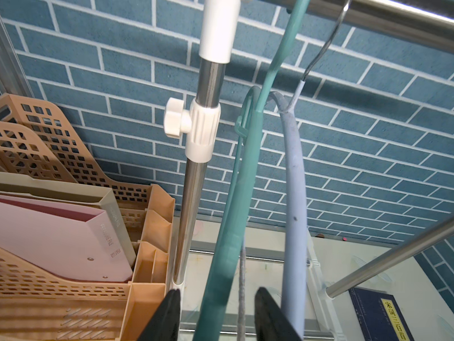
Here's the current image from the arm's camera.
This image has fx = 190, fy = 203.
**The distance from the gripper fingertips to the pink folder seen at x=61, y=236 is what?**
8.7 inches.

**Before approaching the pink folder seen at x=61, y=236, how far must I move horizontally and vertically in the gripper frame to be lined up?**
Left by 7.1 inches; down by 2.5 inches.

